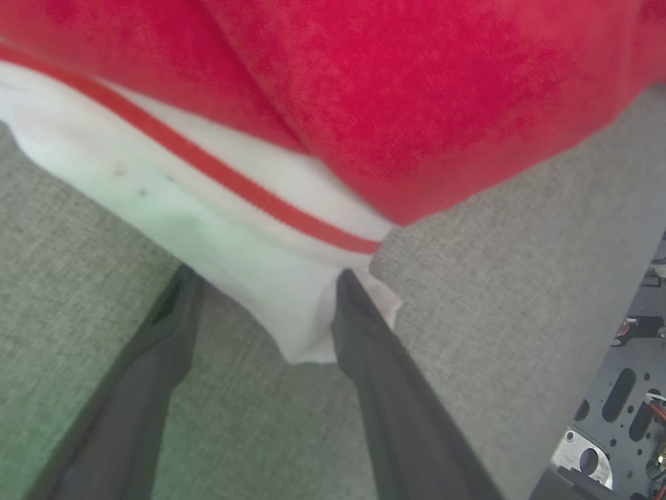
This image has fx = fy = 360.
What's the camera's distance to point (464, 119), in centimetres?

I'd estimate 9.5 centimetres.

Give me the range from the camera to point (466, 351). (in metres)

Point (466, 351) sits about 0.114 metres away.

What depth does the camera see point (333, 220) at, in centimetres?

It's 8.9 centimetres away.

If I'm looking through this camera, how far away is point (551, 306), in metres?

Estimated at 0.126 metres.

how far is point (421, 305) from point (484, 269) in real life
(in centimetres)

It's about 2.3 centimetres.

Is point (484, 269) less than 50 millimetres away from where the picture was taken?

No

